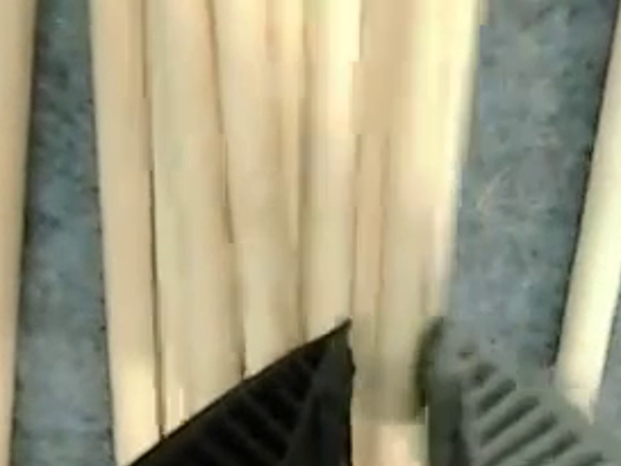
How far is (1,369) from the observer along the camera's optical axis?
131mm

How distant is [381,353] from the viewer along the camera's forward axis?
0.411 feet

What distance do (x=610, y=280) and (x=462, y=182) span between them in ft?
0.071

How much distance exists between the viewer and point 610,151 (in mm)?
111

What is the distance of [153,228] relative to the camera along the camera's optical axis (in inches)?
4.85

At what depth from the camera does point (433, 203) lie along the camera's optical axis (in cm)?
11.5

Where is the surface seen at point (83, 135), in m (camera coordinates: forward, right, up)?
(0.119, -0.026, 0.011)

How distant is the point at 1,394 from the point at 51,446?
11mm

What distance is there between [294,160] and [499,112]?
0.079 feet

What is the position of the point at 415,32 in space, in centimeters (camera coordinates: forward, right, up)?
(10.7, 1.1, 2.1)

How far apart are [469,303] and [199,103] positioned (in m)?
0.039

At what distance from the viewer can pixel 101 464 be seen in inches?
5.48

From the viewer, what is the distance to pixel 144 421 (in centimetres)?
13.3

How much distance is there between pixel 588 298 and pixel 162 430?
5.7 cm

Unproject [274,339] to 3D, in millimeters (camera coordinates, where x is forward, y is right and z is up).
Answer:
(126, -4, -13)

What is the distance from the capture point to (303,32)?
0.365ft

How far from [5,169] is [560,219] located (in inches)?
2.48

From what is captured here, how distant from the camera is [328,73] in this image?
111 mm
